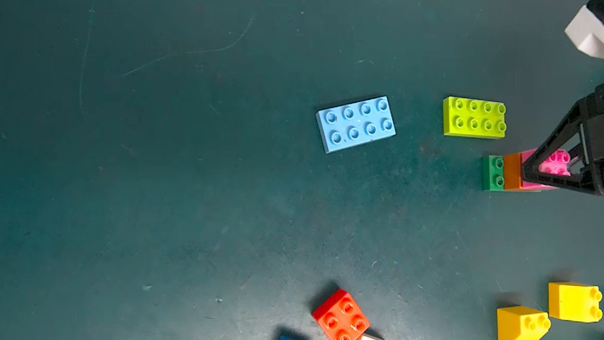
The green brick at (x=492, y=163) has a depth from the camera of 325 mm.
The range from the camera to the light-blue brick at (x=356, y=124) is 287 mm.
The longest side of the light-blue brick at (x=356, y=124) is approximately 62 mm.
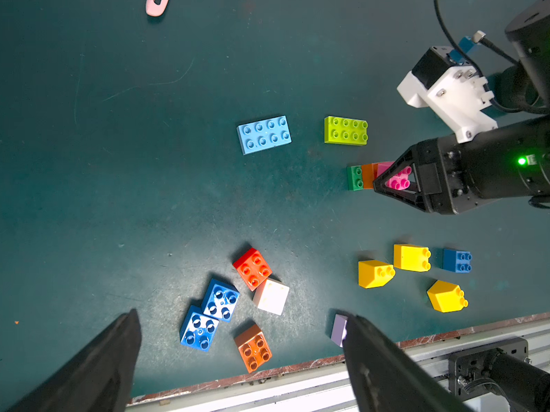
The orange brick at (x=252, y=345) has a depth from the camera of 265 mm.
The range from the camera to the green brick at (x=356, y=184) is 310 mm.
